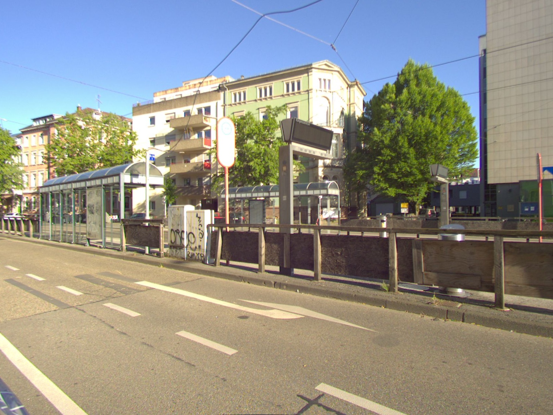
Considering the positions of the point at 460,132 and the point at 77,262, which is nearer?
the point at 77,262

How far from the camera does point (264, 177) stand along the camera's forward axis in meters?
34.0

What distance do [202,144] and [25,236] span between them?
22.8 m

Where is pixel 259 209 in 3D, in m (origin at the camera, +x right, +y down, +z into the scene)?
(-1.16, 0.10, 22.91)

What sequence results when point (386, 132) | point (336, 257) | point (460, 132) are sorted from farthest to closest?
point (460, 132) → point (386, 132) → point (336, 257)

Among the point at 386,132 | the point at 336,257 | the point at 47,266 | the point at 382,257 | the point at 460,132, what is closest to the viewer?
the point at 382,257

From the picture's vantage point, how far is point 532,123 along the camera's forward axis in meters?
32.5

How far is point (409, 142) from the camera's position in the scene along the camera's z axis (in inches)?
1233

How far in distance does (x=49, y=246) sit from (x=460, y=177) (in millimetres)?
34306

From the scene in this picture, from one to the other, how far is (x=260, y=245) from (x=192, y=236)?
2.49m

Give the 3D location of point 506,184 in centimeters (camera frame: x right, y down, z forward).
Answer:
(2198, -212, 3401)

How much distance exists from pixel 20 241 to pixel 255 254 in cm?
1550

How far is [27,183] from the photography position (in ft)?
180

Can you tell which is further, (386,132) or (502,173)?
(502,173)

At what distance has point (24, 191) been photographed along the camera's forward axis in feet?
192

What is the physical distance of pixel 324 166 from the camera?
34613 mm

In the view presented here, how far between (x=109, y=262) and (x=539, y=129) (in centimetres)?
3725

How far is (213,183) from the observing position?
41.0 meters

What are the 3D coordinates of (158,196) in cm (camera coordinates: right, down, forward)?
(-1548, -144, 4476)

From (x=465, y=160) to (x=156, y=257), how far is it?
31.3 meters

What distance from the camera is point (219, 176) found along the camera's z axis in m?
40.6

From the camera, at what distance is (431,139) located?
1119 inches

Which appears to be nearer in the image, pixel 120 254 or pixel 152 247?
pixel 152 247
